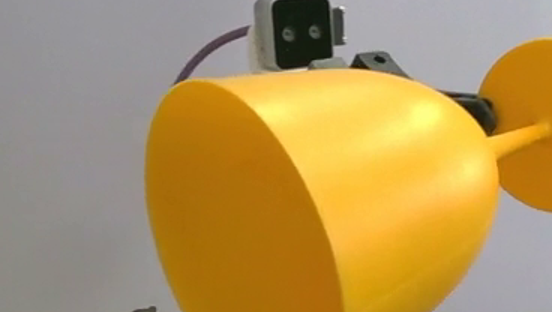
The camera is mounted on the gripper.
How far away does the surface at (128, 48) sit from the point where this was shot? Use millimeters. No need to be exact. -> 843 mm.
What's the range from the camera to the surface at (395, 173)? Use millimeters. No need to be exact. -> 150 mm.
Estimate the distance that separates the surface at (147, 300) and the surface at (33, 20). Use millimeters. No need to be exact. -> 374 mm.
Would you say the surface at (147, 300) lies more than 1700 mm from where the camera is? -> No.
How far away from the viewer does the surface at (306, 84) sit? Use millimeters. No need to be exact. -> 164 mm.
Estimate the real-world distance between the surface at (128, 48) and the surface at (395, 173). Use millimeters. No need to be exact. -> 735 mm.
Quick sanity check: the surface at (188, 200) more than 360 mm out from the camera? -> No.
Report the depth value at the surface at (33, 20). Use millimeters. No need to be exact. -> 856 mm.
